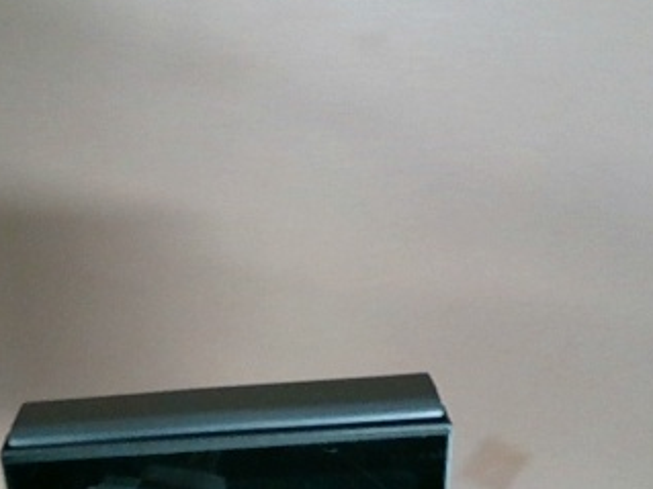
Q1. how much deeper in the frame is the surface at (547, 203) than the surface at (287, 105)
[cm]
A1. Approx. 4.8 cm

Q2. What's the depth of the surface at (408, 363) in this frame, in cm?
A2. Approx. 33.0 cm

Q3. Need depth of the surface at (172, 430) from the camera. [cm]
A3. Approx. 12.6 cm

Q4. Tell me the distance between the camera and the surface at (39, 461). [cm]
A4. Approx. 12.3 cm

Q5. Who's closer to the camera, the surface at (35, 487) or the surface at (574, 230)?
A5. The surface at (35, 487)

